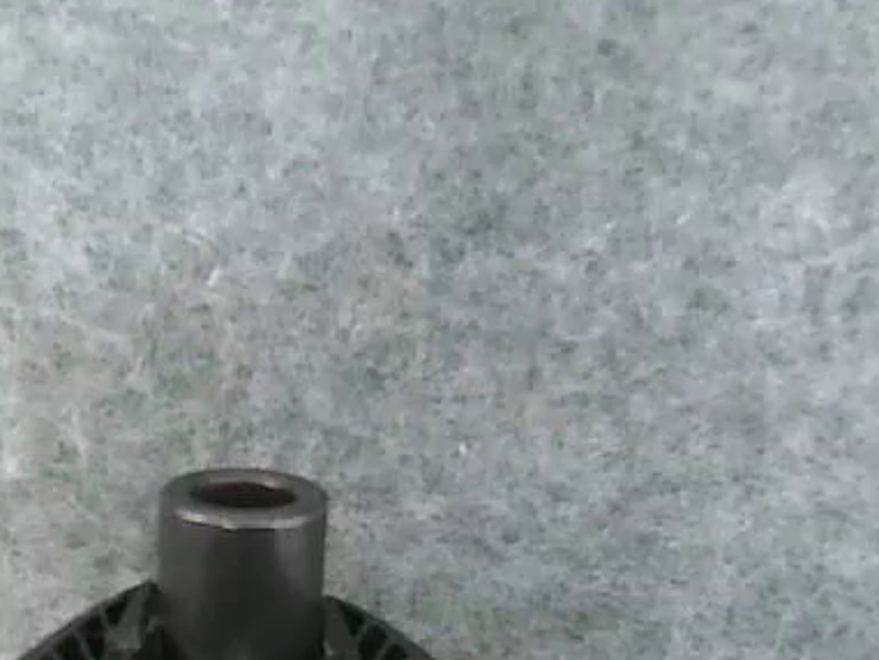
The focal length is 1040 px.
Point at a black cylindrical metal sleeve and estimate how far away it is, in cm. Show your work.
Position in the image: (241, 534)
Opposite edges: (167, 638), (319, 644)
Span in the image = sqrt((319 - 167)^2 + (644 - 638)^2) = 152 px
Actual span ≈ 1.8 cm
Distance from the camera = focal length * actual span / span in the image = 1040 * 1.8 / 152 = 12.3 cm
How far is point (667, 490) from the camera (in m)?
0.140
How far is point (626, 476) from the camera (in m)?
0.140
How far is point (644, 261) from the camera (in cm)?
14.1
